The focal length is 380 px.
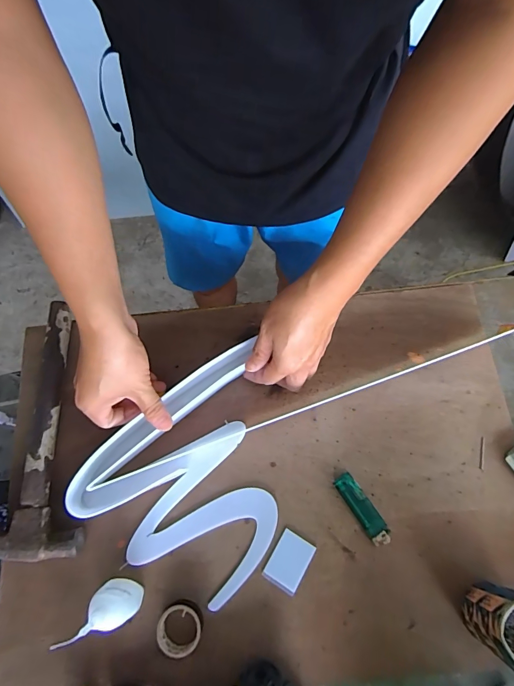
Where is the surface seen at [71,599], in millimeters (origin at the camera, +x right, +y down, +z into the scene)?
(-199, 274, 406)

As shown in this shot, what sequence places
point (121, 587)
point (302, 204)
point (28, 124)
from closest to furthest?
1. point (28, 124)
2. point (121, 587)
3. point (302, 204)

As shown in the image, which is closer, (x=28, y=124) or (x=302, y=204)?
(x=28, y=124)

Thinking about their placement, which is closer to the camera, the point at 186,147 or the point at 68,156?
the point at 68,156

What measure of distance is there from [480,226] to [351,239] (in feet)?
4.052

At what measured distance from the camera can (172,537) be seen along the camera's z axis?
16.68 inches

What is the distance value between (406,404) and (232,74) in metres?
0.388

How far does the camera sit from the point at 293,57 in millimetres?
270

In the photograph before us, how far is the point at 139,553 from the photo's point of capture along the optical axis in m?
0.417

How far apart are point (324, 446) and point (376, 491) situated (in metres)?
0.075

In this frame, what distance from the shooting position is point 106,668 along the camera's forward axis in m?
0.389

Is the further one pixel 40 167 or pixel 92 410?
pixel 92 410

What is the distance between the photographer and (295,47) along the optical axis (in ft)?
0.853

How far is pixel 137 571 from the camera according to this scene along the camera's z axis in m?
0.413

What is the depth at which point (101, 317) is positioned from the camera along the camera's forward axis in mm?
352

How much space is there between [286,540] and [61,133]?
45.1 centimetres

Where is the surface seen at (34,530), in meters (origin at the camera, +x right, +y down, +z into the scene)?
(-0.237, 0.199, 0.404)

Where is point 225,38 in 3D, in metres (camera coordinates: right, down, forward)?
(-0.021, -0.204, 0.254)

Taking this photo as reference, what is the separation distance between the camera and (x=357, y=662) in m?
0.393

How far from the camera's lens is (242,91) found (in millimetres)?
311

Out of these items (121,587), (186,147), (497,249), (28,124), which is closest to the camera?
(28,124)

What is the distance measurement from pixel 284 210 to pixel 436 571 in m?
0.488

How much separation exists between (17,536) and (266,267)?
109.7 cm
